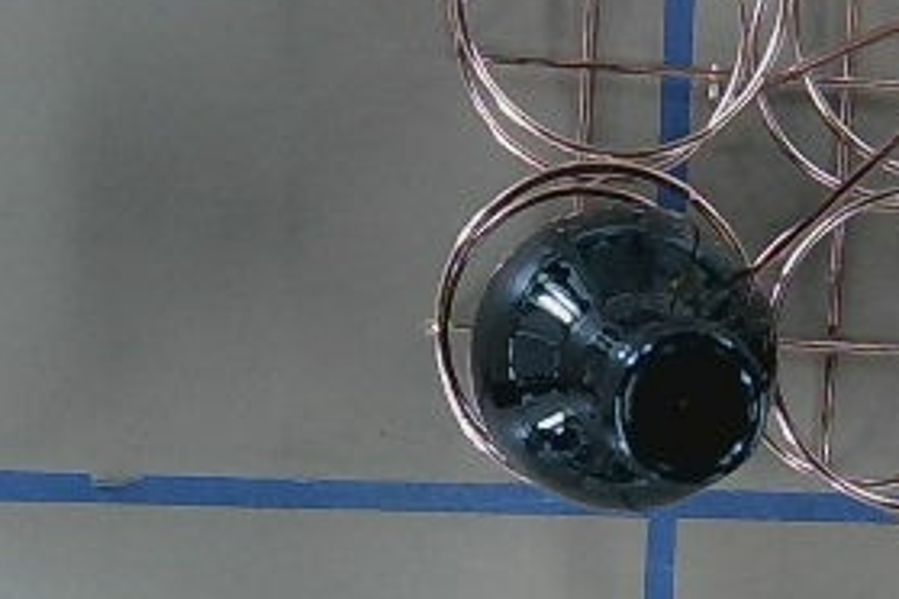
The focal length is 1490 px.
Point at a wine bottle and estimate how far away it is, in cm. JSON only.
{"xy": [607, 436], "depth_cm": 25.3}
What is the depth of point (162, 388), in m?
0.488
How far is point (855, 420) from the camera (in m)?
0.502
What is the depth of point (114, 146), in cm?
48.2
